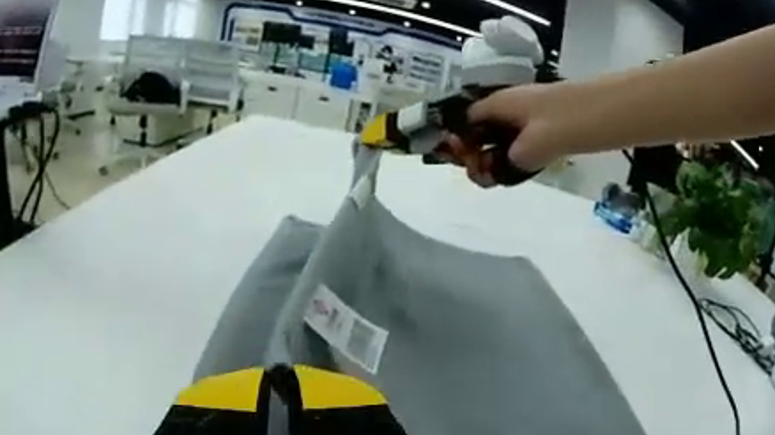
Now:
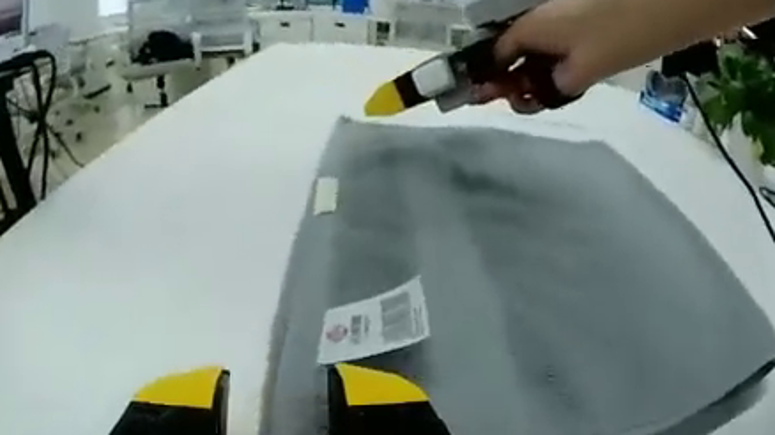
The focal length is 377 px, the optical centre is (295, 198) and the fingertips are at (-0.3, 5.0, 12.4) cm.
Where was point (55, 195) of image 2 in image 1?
[44, 231]
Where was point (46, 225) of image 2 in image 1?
[36, 257]
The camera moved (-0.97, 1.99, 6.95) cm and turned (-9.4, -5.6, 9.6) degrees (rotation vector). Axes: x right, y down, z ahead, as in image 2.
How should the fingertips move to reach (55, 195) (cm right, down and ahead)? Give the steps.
Match in image 1: (44, 231)
Lens distortion: too large to triangulate
Depth by eye: about 28.5 cm
Right of the camera: about -21.2 cm
Down from the camera: about -0.3 cm
Offset = (right, down, depth) - fingertips = (-21.2, -0.3, 28.5) - (-0.3, 5.0, 12.4) = (-20.9, -5.3, 16.1) cm
Between the fingers? no
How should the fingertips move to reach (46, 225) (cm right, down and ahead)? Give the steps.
Match in image 1: (36, 257)
Lens distortion: too large to triangulate
Depth by eye: about 24.5 cm
Right of the camera: about -19.2 cm
Down from the camera: about 2.1 cm
Offset = (right, down, depth) - fingertips = (-19.2, 2.1, 24.5) - (-0.3, 5.0, 12.4) = (-18.9, -2.9, 12.1) cm
Between the fingers? no
